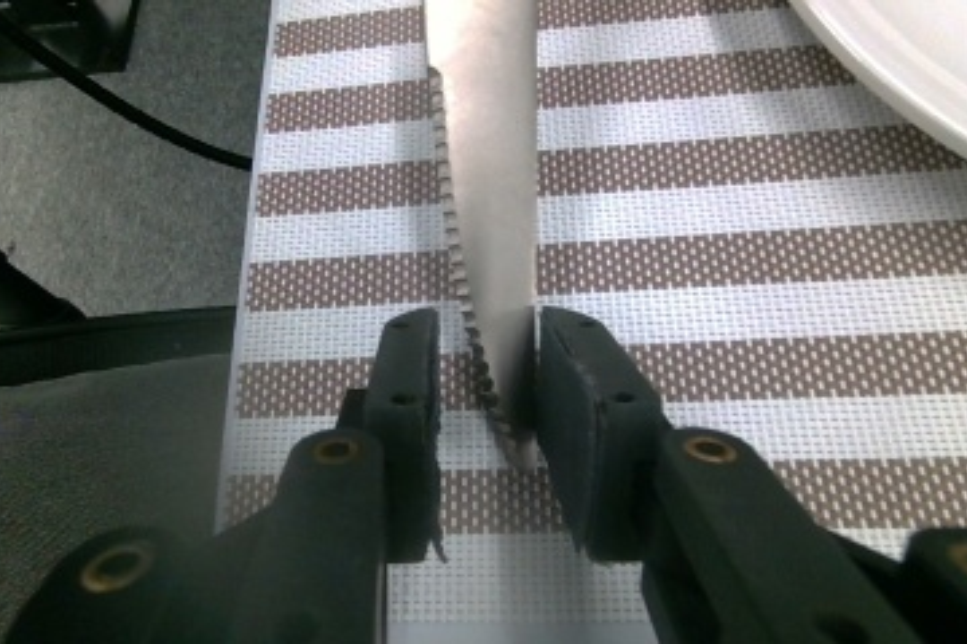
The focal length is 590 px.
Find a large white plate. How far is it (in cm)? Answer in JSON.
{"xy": [925, 46], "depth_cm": 11.6}
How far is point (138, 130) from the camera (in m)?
1.009
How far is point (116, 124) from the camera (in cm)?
101.9
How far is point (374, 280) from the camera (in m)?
0.124
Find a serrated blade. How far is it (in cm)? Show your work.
Position in the image: (476, 30)
Endpoints: (447, 233), (535, 233)
Size in pixels = 535 - 447 = 88 px
Real size ≈ 1.5 cm
Distance from the camera = focal length * real size / size in pixels = 590 * 1.5 / 88 = 10.1 cm
